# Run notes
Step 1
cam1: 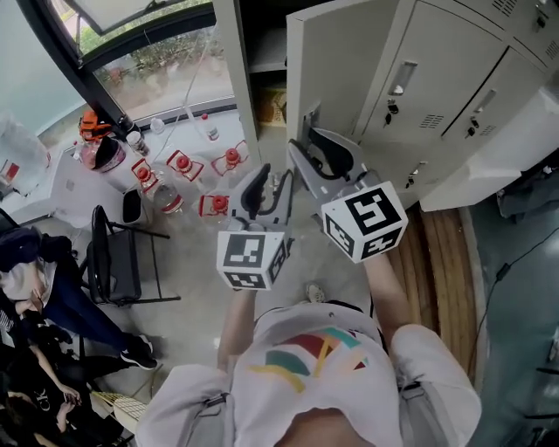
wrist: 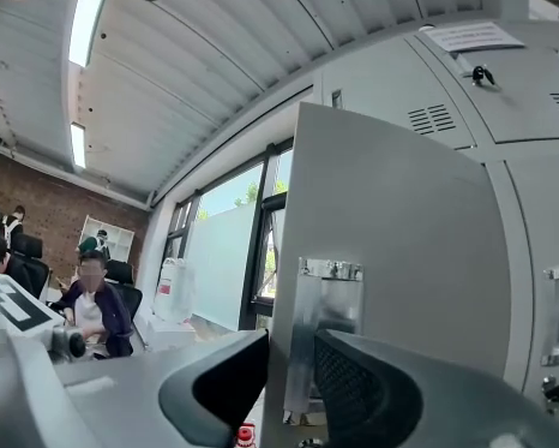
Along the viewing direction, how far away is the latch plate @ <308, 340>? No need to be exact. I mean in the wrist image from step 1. That's 94 mm.
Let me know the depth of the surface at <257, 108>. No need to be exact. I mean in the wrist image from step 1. Approximately 1509 mm.
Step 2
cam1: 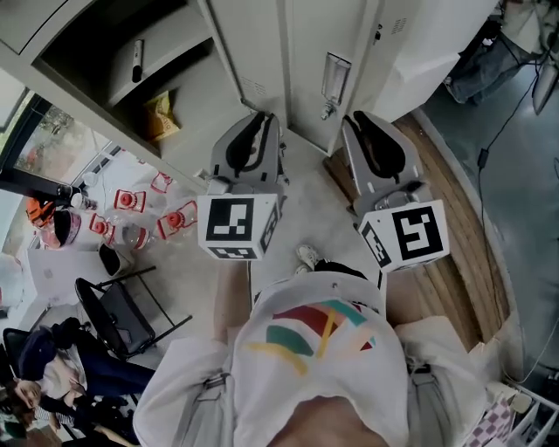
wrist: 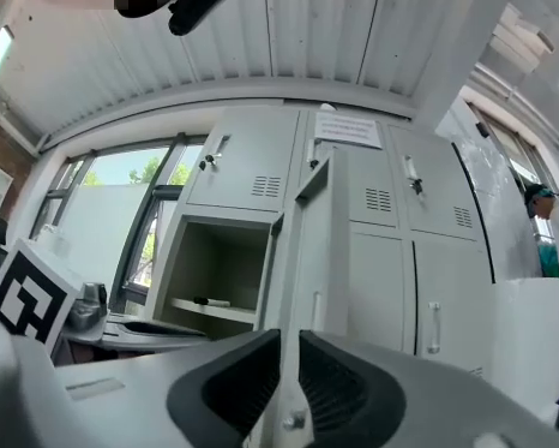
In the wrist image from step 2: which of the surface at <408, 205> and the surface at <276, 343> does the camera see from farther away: It would be the surface at <408, 205>.
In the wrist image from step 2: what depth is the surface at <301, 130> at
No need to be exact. Looks like 543 mm.
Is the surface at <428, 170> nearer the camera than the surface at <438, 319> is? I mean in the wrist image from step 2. no
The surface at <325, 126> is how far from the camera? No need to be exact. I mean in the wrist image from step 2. It's roughly 542 mm from the lens.
